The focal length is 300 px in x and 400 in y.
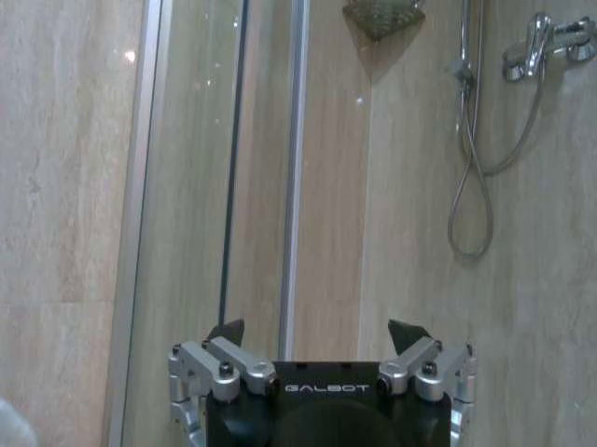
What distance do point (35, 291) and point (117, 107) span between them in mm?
308

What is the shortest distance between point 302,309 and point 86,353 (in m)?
0.586

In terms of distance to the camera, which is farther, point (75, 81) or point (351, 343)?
point (351, 343)

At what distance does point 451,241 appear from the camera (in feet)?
3.229

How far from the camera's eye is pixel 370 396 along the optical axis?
13.2cm

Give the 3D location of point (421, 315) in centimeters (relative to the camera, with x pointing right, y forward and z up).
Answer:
(40.1, 102.8, -22.5)

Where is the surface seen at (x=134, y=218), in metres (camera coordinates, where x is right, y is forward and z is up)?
(-0.353, 0.641, 0.013)

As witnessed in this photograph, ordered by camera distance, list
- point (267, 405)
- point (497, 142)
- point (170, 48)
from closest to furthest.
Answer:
1. point (267, 405)
2. point (170, 48)
3. point (497, 142)

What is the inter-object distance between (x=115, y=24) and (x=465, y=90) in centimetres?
97.4

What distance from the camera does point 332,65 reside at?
3.641 feet

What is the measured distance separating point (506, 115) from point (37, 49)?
1.151 meters

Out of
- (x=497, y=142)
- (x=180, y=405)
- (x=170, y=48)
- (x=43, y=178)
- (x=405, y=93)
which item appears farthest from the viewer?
(x=405, y=93)

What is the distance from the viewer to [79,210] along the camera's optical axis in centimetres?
60.1

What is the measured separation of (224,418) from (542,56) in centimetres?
103.1

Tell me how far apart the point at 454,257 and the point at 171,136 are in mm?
865

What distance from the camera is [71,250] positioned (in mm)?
591

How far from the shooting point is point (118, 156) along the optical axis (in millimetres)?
646

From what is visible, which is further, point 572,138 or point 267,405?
point 572,138

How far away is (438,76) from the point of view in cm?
106.8

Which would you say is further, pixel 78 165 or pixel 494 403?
pixel 494 403

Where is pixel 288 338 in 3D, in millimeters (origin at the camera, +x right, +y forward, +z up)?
(-16, 364, -100)

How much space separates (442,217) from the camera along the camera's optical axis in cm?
101.1

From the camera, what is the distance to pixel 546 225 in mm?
818
